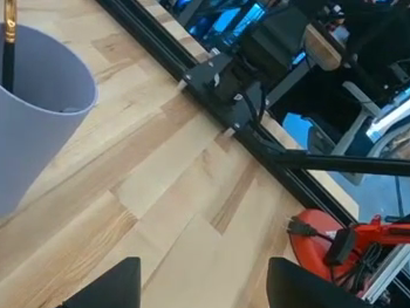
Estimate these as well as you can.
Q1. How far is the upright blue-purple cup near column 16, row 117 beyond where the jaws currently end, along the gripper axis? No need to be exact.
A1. I'd say 0.12 m.

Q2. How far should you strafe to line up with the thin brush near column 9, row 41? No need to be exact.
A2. Best guess: 0.12 m to the left.

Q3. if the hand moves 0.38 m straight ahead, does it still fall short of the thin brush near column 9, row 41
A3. no

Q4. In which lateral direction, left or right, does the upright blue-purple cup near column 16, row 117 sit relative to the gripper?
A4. That's left.

